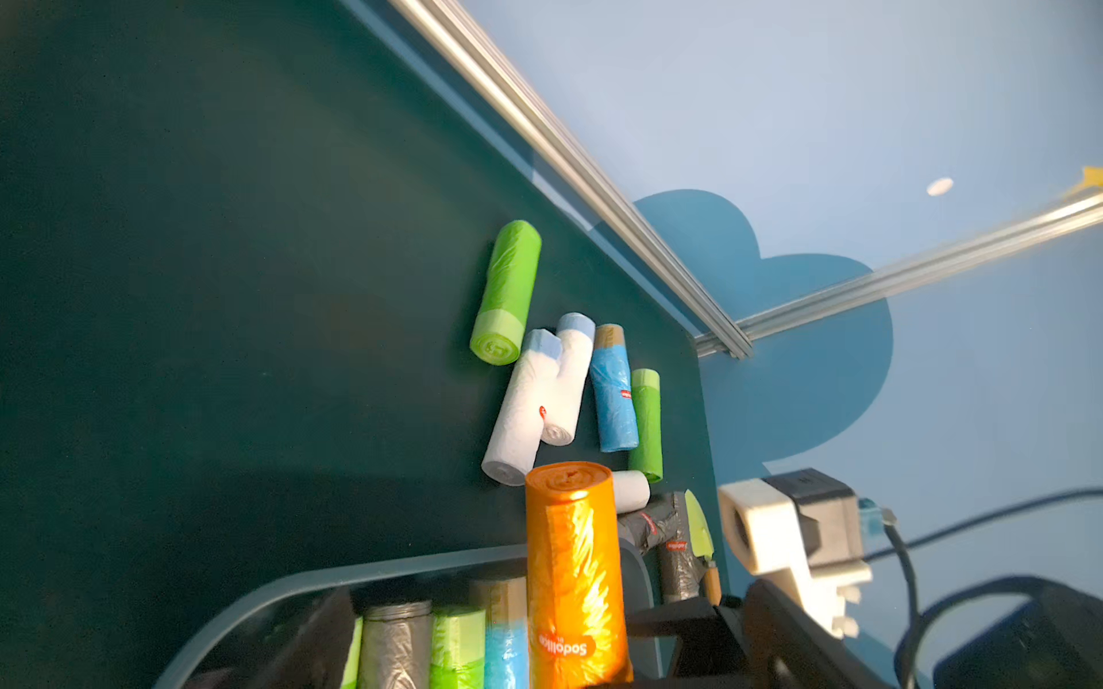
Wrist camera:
If the camera's view of one object were obstructed by the other after lining them up, which would be doing the obstructing, the orange roll located at column 576, row 592 or the blue roll located at column 610, row 374?
Answer:
the orange roll
A robot reported the green roll located at column 511, row 274 as the more distant object compared with the orange roll located at column 576, row 592. Was that report accurate?
Answer:
yes
If pixels are streamed from the bottom row upward, does the orange roll located at column 576, row 592 arrive before the blue roll located at column 610, row 374?
Answer:
yes
